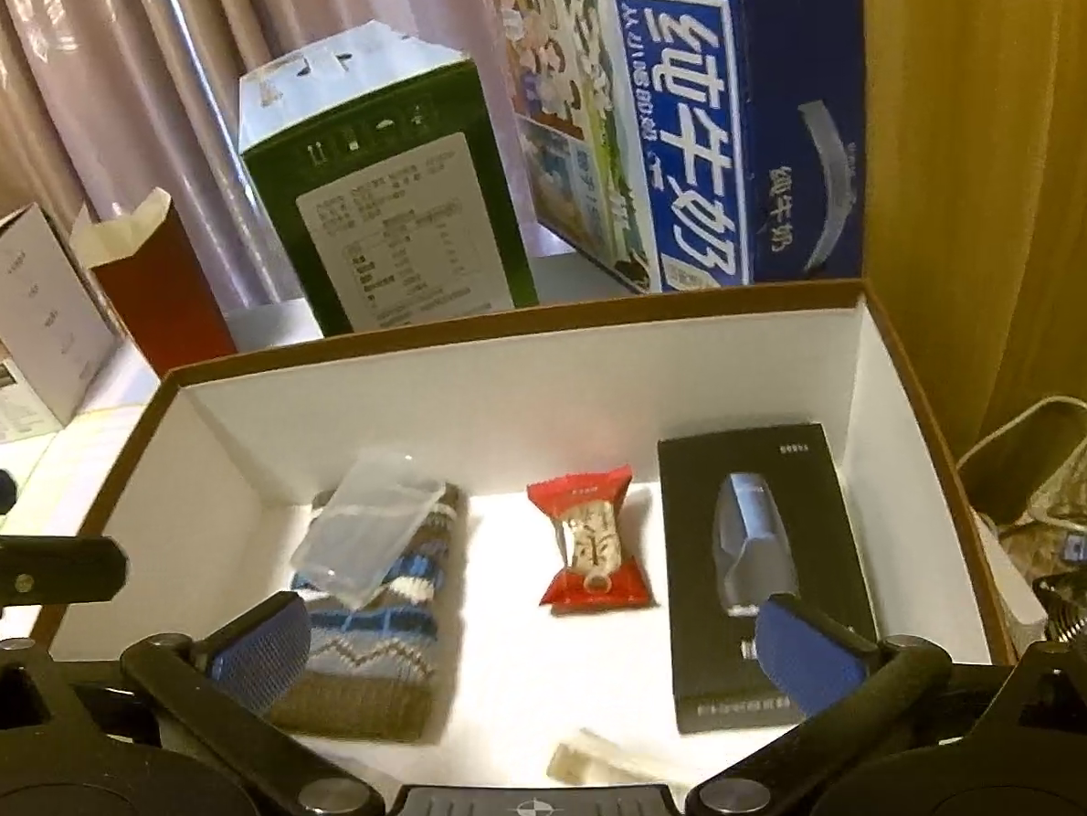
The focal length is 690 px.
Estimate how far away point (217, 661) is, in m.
0.09
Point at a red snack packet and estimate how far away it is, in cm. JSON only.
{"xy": [589, 551], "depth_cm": 30.6}
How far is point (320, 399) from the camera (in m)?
0.33
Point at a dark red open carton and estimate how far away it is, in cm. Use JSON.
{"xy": [156, 286], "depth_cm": 44.3}
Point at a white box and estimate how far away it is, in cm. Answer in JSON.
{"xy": [5, 333], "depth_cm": 46.4}
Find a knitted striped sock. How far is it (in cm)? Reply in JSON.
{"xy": [372, 642], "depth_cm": 29.1}
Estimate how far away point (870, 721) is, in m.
0.07
